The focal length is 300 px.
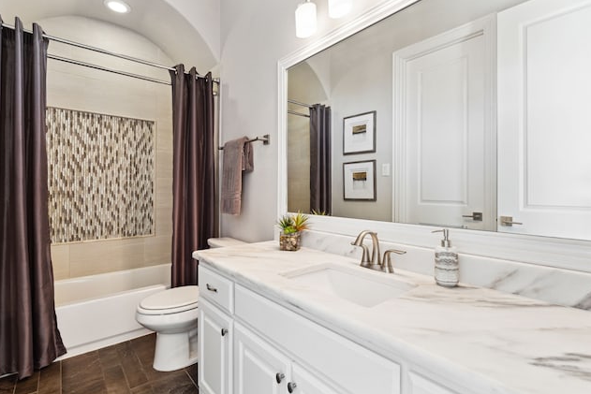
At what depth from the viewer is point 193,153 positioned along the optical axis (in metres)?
2.32

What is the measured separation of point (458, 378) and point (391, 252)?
2.23 feet

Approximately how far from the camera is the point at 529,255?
878mm

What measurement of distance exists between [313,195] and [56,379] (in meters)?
1.82

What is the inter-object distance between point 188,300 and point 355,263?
1159mm

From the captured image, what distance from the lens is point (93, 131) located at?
2589 millimetres

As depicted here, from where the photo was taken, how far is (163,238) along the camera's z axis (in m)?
2.95

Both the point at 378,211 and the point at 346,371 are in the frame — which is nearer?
the point at 346,371

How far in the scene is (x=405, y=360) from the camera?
603 millimetres

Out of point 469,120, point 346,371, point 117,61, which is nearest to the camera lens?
point 346,371

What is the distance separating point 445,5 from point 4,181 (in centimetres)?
241

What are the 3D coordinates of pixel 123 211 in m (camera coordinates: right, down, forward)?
(-1.60, 0.14, 2.74)

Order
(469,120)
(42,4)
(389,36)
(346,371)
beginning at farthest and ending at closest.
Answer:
(42,4), (389,36), (469,120), (346,371)

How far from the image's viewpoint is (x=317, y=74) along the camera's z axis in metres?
1.62

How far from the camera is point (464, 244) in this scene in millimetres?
1021

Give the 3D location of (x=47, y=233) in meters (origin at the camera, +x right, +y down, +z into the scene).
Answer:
(-1.53, 0.23, 1.82)

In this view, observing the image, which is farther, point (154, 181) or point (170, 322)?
point (154, 181)

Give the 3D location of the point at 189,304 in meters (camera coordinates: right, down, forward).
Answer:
(-0.65, 0.66, 1.81)

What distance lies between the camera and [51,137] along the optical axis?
240 centimetres

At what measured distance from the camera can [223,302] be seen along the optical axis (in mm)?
1237

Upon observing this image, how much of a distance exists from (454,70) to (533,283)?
0.74 m

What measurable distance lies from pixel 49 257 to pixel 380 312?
6.77 feet

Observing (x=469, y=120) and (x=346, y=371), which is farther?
(x=469, y=120)
